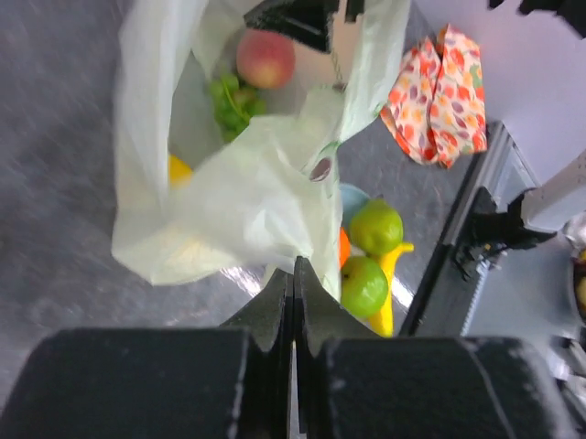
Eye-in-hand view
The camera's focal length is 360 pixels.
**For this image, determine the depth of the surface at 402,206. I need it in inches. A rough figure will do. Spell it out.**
Twenty-four inches.

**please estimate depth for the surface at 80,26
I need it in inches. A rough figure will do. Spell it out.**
Fourteen inches.

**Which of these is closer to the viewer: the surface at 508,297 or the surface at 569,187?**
The surface at 569,187.

